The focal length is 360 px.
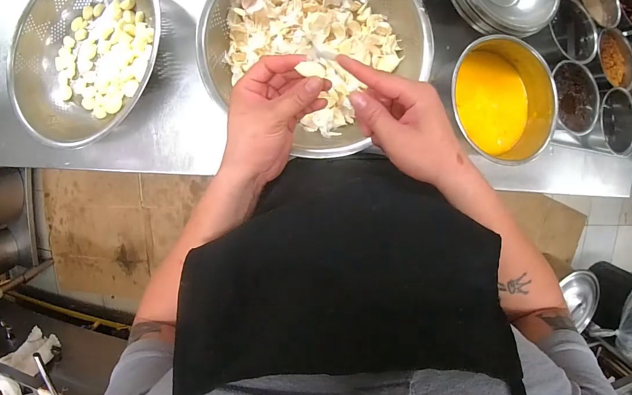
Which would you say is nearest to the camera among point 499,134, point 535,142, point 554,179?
point 535,142

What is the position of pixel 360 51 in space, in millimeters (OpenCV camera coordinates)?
(63, -202, 465)

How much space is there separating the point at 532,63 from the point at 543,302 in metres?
0.322

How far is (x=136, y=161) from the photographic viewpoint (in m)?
0.515

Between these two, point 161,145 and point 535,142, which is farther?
point 161,145

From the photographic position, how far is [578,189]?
0.567 metres

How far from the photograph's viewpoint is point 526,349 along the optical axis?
21.4 centimetres

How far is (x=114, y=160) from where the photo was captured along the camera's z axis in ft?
1.683

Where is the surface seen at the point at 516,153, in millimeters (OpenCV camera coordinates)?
(287, -61, 452)

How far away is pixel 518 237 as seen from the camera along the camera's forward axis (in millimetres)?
327

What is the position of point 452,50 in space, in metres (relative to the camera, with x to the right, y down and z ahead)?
(0.217, -0.230, 0.501)

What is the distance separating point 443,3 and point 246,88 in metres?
0.368

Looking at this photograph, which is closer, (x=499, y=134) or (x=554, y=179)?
(x=499, y=134)

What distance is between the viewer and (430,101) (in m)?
0.291

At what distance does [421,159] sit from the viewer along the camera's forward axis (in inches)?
11.86

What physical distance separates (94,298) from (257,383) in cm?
152.0

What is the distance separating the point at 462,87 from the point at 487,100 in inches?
1.73

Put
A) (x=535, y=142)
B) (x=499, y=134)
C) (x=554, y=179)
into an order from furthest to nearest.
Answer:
(x=554, y=179)
(x=499, y=134)
(x=535, y=142)

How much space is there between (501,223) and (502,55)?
0.939 ft

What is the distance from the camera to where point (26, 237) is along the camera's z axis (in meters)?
1.133

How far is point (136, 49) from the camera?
457mm

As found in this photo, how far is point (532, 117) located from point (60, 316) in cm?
169.1
